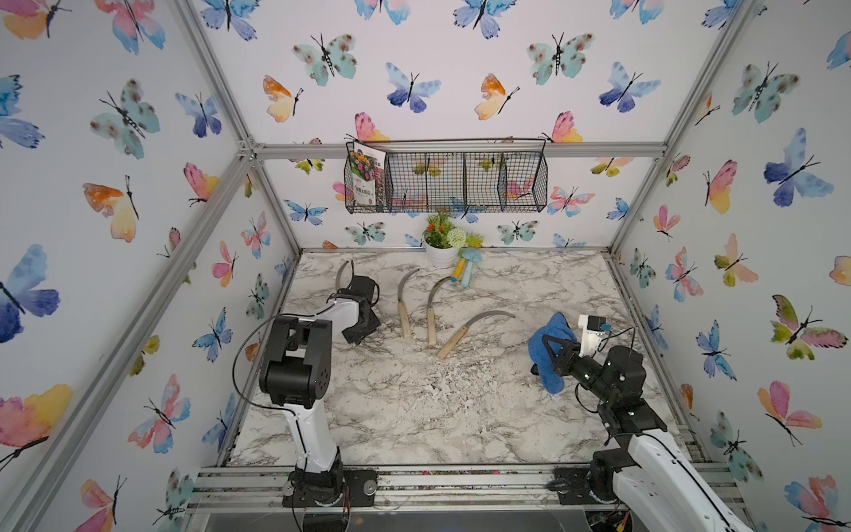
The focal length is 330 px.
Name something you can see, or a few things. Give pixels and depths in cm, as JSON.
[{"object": "yellow handled garden tool", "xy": [458, 268], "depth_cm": 115.4}, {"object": "teal garden trowel", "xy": [472, 254], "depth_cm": 119.1}, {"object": "white pot with plant", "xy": [444, 242], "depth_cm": 107.1}]
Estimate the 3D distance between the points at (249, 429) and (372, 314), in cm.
41.4
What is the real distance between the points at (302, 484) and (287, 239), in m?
0.82
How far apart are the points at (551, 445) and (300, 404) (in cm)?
60.5
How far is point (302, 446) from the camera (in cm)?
59.1
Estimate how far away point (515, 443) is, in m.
0.82
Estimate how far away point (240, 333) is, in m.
0.92
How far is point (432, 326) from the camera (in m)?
1.01
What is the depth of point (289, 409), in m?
0.54
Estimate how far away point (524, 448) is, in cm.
81.1
